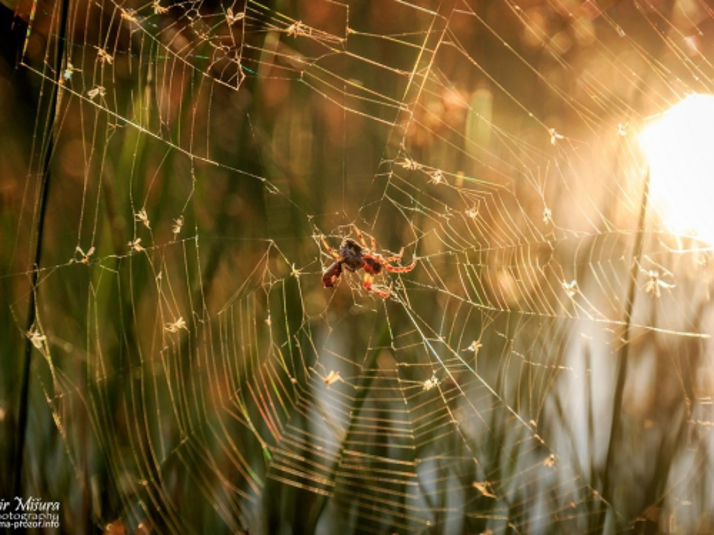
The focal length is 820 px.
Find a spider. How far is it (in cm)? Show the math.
Position in the image: (361, 260)
Endpoints: (326, 248), (413, 268)
Size in the image = √((413 − 326)² + (268 − 248)²) = 89 px
True size ≈ 2.7 cm
Depth = focal length × true size ÷ size in the image = 820 × 2.7 ÷ 89 = 24.9 cm
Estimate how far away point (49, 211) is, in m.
0.23
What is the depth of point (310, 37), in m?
0.23
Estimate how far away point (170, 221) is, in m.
0.23
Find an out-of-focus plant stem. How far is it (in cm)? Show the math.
Position in the image: (624, 345)
Endpoints: (601, 525), (647, 166)
Size in the image = √((647 − 601)² + (525 − 166)²) = 362 px
True size ≈ 9.3 cm
Depth = focal length × true size ÷ size in the image = 820 × 9.3 ÷ 362 = 21.1 cm
